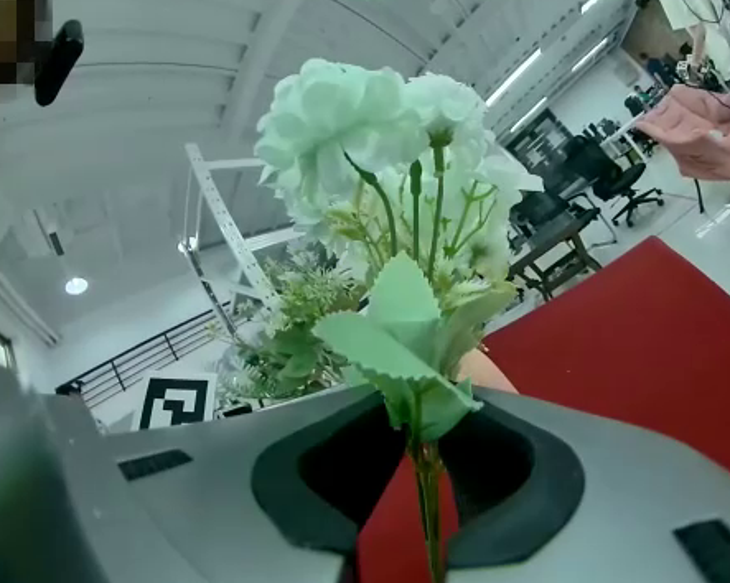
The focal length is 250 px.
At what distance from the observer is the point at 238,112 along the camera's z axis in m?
1.568

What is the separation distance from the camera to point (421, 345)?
0.089 m

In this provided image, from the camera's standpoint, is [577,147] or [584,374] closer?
[584,374]

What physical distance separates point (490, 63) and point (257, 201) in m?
3.891

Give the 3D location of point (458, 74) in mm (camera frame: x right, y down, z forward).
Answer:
(1148, -3006, 2517)

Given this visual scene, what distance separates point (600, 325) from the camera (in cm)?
25.1

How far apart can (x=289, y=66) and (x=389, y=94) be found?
7.614 ft

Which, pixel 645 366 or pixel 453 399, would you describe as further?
pixel 645 366

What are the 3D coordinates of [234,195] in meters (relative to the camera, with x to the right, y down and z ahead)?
(-0.668, -0.460, 1.175)

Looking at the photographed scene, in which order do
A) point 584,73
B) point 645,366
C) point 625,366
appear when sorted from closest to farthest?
point 645,366 < point 625,366 < point 584,73

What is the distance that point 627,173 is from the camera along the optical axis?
1.492 meters

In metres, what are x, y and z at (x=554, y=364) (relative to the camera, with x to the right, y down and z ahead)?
(0.258, 0.112, 0.281)

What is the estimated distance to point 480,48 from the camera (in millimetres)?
2127

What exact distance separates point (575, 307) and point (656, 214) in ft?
8.460

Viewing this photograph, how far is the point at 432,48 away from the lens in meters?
1.947

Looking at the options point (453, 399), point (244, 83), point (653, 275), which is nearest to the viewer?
point (453, 399)

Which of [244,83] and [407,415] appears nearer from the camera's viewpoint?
[407,415]

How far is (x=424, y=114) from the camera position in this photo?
0.260 ft

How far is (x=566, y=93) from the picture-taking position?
282.6 centimetres

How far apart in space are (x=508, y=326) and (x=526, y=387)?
249 millimetres

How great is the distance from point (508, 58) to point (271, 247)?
179.67 inches

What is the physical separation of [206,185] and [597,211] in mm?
2830

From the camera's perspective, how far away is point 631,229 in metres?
1.493
